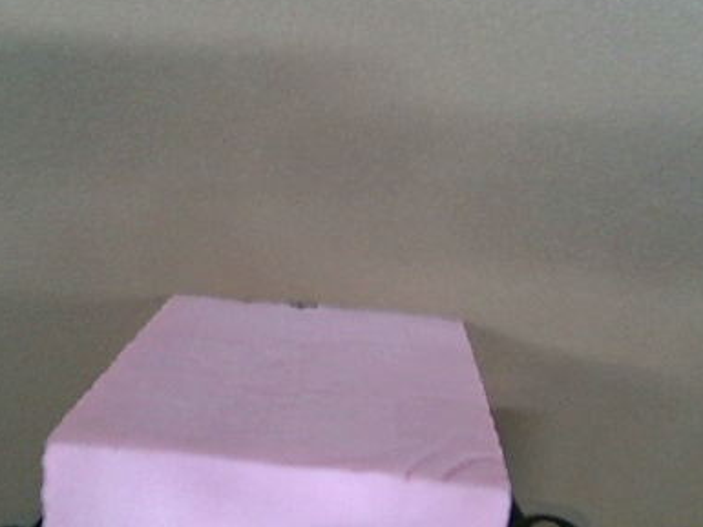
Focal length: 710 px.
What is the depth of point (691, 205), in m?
0.14
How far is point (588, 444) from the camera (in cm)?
15.7
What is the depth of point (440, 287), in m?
0.15
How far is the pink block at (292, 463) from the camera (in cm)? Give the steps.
Real size ≈ 6.4 cm
Edges: (44, 463), (503, 463)
Apparent size = 503 - 44 = 459 px
Distance = focal length × real size / apparent size = 710 × 6.4 / 459 = 9.9 cm
